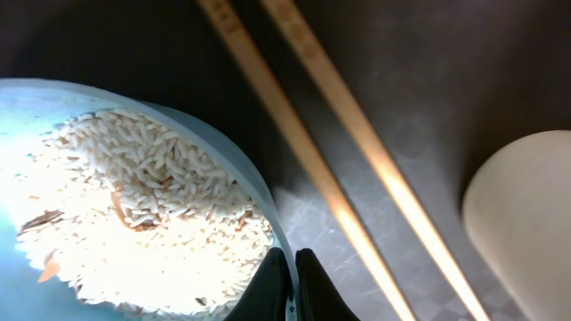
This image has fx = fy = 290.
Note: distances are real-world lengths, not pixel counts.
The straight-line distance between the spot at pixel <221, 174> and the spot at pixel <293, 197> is 3.0 cm.
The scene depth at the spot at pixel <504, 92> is 10.5 cm.
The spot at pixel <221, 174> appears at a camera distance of 10.8 cm.
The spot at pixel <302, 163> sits 11.3 cm from the camera.
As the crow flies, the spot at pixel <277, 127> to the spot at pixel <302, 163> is 1.7 cm.
